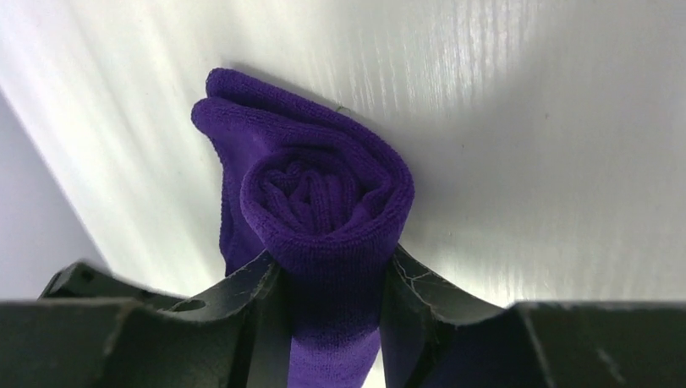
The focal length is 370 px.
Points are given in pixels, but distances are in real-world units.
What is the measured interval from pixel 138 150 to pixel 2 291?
50.7 cm

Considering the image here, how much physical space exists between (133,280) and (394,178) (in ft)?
1.762

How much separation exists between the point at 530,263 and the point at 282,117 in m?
0.105

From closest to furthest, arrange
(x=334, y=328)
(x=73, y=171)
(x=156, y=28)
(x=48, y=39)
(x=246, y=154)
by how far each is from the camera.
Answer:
(x=334, y=328), (x=246, y=154), (x=156, y=28), (x=48, y=39), (x=73, y=171)

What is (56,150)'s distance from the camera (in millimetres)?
463

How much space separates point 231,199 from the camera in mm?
198

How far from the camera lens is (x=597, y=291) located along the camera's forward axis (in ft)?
0.368

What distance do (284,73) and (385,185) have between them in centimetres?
6.7

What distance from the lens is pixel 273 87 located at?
5.89 inches

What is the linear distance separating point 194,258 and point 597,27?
321mm

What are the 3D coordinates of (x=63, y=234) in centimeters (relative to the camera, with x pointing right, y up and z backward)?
(-48.3, -7.0, -62.0)

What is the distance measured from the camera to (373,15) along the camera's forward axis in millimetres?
116

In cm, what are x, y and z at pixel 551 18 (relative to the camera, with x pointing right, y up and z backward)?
(5.0, 4.2, -8.8)

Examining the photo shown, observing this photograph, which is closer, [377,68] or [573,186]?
[573,186]

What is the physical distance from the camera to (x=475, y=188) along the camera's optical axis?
4.80 inches

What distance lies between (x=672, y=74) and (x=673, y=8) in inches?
0.53

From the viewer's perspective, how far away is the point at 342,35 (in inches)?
4.95

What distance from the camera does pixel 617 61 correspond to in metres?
0.084

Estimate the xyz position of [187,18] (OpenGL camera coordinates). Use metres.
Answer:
(-0.075, 0.084, -0.174)

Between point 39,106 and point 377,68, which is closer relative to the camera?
point 377,68

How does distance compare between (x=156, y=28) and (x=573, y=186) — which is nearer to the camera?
(x=573, y=186)

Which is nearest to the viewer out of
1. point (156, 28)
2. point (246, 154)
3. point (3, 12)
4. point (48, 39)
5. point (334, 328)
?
point (334, 328)

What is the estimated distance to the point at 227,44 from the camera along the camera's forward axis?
0.164 metres
